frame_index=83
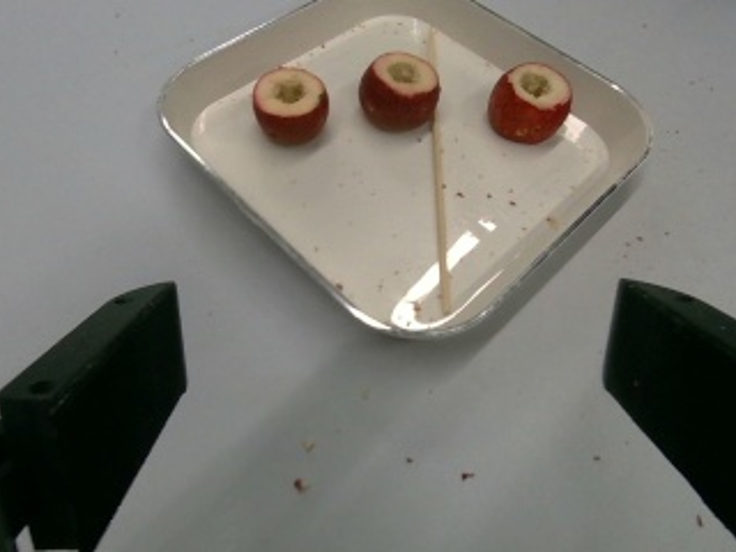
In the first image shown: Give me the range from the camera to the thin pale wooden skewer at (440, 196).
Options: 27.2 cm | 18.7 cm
18.7 cm

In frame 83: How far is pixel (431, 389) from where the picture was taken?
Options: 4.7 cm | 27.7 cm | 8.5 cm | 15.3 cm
15.3 cm

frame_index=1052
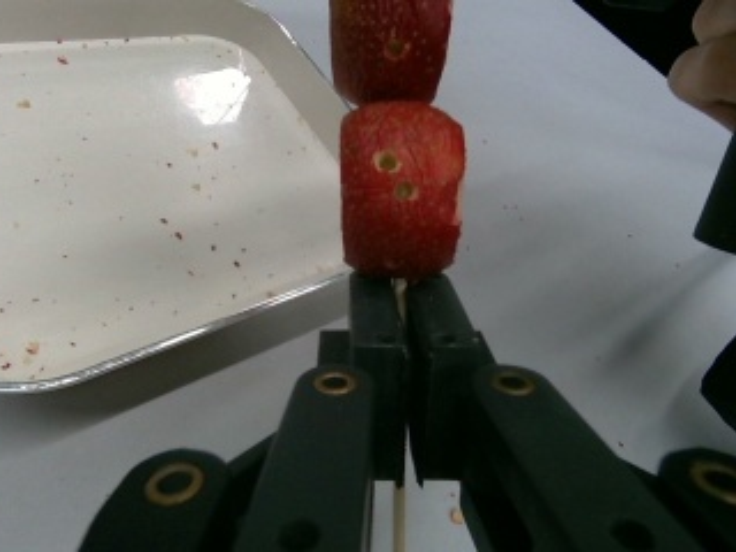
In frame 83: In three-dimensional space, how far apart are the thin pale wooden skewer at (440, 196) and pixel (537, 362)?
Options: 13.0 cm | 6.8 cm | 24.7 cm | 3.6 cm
6.8 cm

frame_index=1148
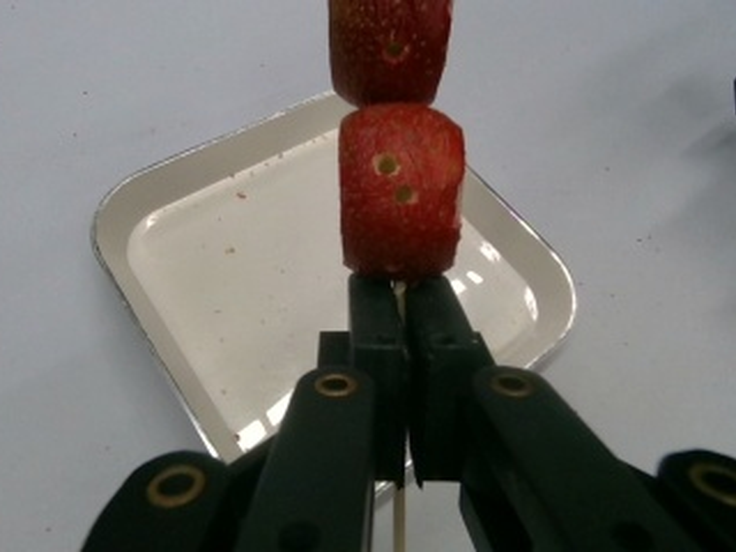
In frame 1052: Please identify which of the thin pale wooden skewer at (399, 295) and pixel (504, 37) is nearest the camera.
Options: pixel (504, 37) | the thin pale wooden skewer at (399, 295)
the thin pale wooden skewer at (399, 295)

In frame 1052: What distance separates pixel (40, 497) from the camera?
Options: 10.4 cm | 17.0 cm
10.4 cm

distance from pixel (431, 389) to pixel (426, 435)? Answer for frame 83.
1.4 cm.

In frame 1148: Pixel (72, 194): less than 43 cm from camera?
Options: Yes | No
Yes

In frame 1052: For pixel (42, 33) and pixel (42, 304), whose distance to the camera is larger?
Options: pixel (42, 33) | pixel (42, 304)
pixel (42, 33)

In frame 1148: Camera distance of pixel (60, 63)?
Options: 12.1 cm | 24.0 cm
24.0 cm

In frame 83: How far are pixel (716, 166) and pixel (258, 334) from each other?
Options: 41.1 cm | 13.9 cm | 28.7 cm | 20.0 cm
20.0 cm

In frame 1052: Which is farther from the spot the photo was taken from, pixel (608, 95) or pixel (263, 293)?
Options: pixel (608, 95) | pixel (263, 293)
pixel (608, 95)

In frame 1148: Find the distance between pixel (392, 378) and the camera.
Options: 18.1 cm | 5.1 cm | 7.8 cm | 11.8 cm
7.8 cm

